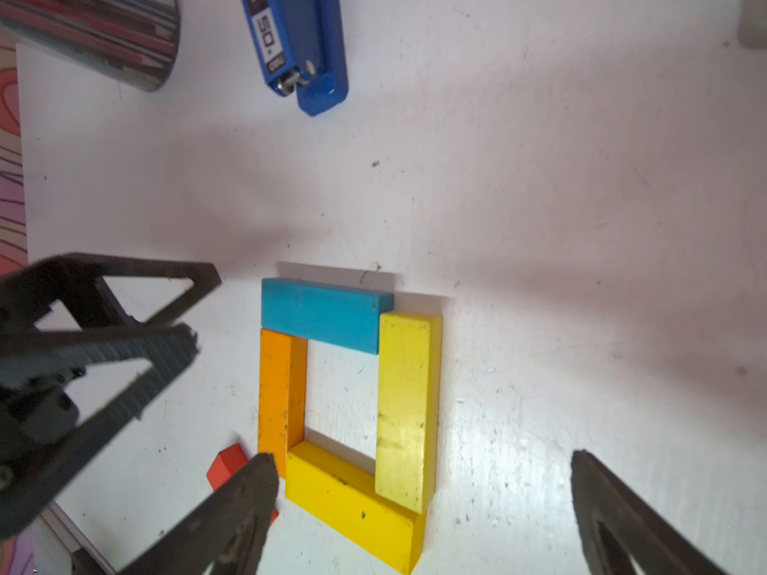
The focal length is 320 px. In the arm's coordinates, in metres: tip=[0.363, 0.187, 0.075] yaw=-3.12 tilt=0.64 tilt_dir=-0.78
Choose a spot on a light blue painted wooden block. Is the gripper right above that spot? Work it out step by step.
Light blue painted wooden block: pixel (325, 317)
Where the gripper would land: (497, 397)
Error right in the picture ~ -0.094 m
Error up in the picture ~ 0.033 m
Picture right, in the arm's axes = (cos(yaw), sin(yaw)) = (cos(-3.12), sin(-3.12)) = (-1.000, -0.022)
Picture up, in the arm's axes = (-sin(yaw), cos(yaw)) = (0.022, -1.000)
Move = error right * picture right + error up * picture up = -0.094 * (-1.000, -0.022) + 0.033 * (0.022, -1.000) = (0.095, -0.031) m
Target = tip + move = (0.363, 0.187) + (0.095, -0.031) = (0.458, 0.156) m
Length of the move = sqrt(0.095**2 + (-0.031)**2) = 0.100 m
Lined up (within 0.02 m)? 0.100 >= 0.02, so no
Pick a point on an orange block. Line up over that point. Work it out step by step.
Orange block: pixel (279, 394)
Where the gripper would land: (497, 397)
Error right in the picture ~ -0.136 m
Error up in the picture ~ -0.015 m
Picture right, in the arm's axes = (cos(yaw), sin(yaw)) = (cos(-3.12), sin(-3.12)) = (-1.000, -0.022)
Picture up, in the arm's axes = (-sin(yaw), cos(yaw)) = (0.022, -1.000)
Move = error right * picture right + error up * picture up = -0.136 * (-1.000, -0.022) + (-0.015) * (0.022, -1.000) = (0.136, 0.018) m
Target = tip + move = (0.363, 0.187) + (0.136, 0.018) = (0.499, 0.205) m
Length of the move = sqrt(0.136**2 + 0.018**2) = 0.137 m
Lined up already (within 0.02 m)? 0.137 >= 0.02, so no
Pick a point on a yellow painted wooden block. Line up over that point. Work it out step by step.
Yellow painted wooden block: pixel (404, 408)
Where the gripper would land: (497, 397)
Error right in the picture ~ -0.043 m
Error up in the picture ~ -0.007 m
Picture right, in the arm's axes = (cos(yaw), sin(yaw)) = (cos(-3.12), sin(-3.12)) = (-1.000, -0.022)
Picture up, in the arm's axes = (-sin(yaw), cos(yaw)) = (0.022, -1.000)
Move = error right * picture right + error up * picture up = -0.043 * (-1.000, -0.022) + (-0.007) * (0.022, -1.000) = (0.043, 0.008) m
Target = tip + move = (0.363, 0.187) + (0.043, 0.008) = (0.406, 0.195) m
Length of the move = sqrt(0.043**2 + 0.008**2) = 0.044 m
Lined up already (within 0.02 m)? 0.044 >= 0.02, so no
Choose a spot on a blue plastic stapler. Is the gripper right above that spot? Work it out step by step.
Blue plastic stapler: pixel (320, 44)
Where the gripper would land: (497, 397)
Error right in the picture ~ -0.094 m
Error up in the picture ~ 0.173 m
Picture right, in the arm's axes = (cos(yaw), sin(yaw)) = (cos(-3.12), sin(-3.12)) = (-1.000, -0.022)
Picture up, in the arm's axes = (-sin(yaw), cos(yaw)) = (0.022, -1.000)
Move = error right * picture right + error up * picture up = -0.094 * (-1.000, -0.022) + 0.173 * (0.022, -1.000) = (0.098, -0.171) m
Target = tip + move = (0.363, 0.187) + (0.098, -0.171) = (0.461, 0.016) m
Length of the move = sqrt(0.098**2 + (-0.171)**2) = 0.197 m
Lined up (within 0.02 m)? 0.197 >= 0.02, so no
